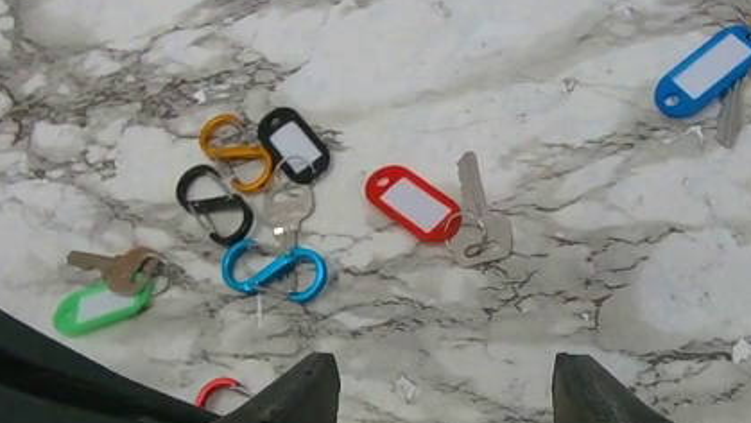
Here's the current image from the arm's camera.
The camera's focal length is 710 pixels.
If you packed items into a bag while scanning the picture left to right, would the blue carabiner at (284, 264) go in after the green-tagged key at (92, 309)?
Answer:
Yes
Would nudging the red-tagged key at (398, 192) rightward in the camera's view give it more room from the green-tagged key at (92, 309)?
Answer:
Yes
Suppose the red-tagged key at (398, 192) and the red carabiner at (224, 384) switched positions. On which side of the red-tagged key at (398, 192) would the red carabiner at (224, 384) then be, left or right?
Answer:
Right
